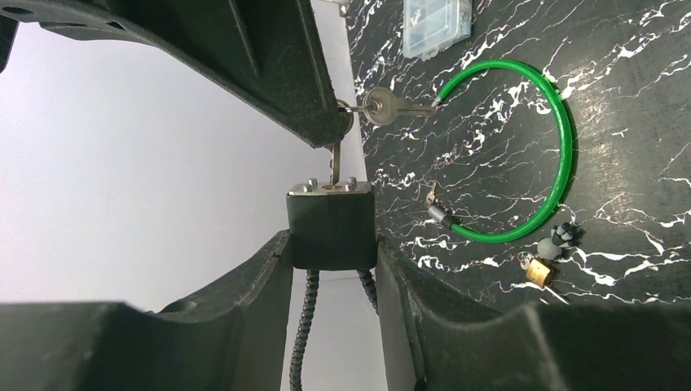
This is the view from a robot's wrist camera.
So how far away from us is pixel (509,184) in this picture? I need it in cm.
About 49.9 centimeters
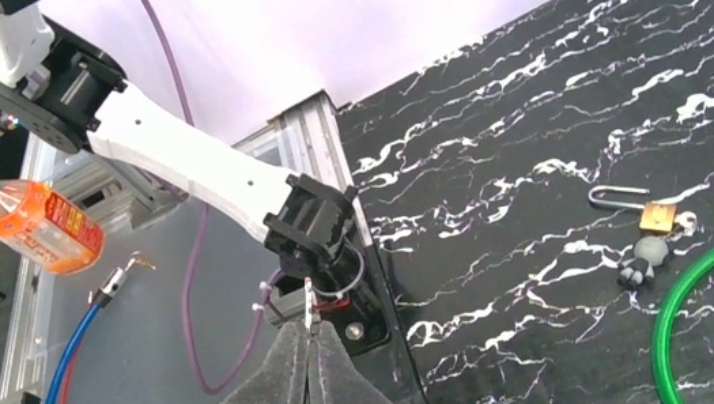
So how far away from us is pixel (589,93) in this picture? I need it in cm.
About 68.8 centimeters
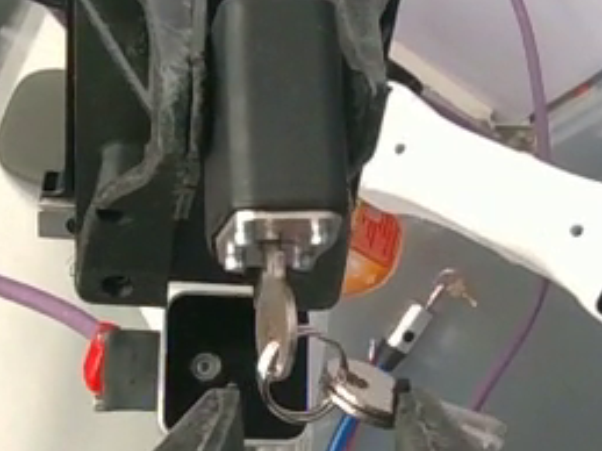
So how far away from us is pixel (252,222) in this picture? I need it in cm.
About 13.6 centimeters
